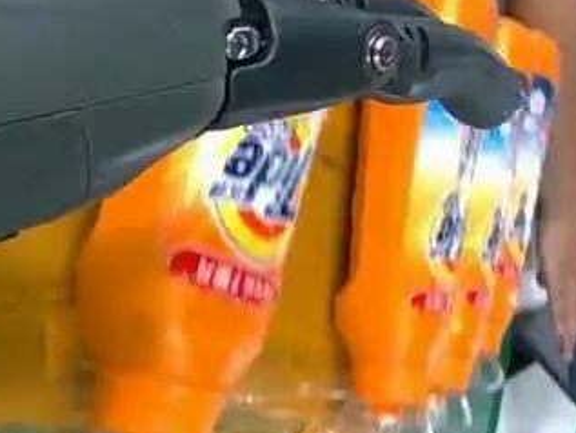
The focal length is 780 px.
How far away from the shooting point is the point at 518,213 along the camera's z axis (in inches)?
23.19

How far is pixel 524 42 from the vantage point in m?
0.548

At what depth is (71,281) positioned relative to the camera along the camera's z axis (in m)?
0.319

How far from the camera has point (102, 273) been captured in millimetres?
305

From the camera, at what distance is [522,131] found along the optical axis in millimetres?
568

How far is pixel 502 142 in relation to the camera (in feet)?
1.738

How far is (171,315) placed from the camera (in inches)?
11.78
